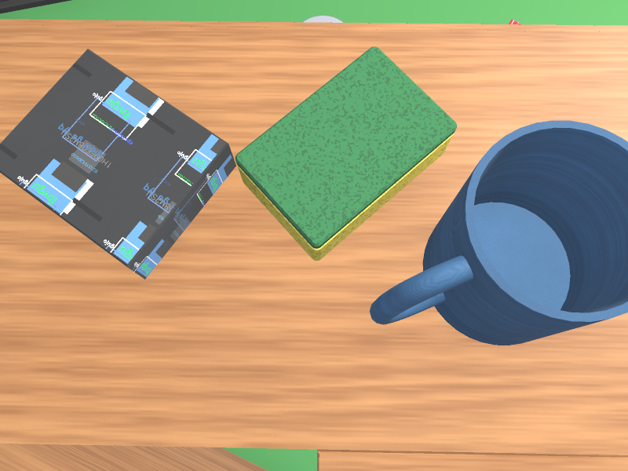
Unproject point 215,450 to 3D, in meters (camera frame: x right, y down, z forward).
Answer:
(-0.110, 0.240, 0.663)

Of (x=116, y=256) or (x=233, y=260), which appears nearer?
(x=116, y=256)

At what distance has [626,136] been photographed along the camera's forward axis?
314mm

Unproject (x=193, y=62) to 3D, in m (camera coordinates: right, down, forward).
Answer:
(-0.066, -0.095, 0.327)

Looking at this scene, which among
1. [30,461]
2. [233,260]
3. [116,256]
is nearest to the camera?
[116,256]

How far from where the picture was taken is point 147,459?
46.7 cm

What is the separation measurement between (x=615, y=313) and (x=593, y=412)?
0.326 ft

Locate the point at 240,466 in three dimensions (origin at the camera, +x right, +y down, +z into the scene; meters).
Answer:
(-0.078, 0.247, 0.633)

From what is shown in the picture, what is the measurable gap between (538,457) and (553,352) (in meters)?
0.048

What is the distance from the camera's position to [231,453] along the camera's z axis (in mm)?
696

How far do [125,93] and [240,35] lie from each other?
78 mm

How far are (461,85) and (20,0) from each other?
0.777 metres

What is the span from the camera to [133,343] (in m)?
0.287

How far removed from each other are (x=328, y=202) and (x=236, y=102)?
0.292ft

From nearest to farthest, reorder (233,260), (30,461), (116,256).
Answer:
1. (116,256)
2. (233,260)
3. (30,461)

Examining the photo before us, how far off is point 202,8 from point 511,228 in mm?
707

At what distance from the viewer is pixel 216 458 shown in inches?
24.25

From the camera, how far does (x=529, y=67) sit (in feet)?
1.067

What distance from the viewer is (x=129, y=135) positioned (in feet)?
0.931

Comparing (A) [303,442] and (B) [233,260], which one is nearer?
(A) [303,442]

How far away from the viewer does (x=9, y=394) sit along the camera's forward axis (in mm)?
281

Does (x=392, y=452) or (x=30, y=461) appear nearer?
(x=392, y=452)

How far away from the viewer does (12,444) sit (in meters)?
0.345
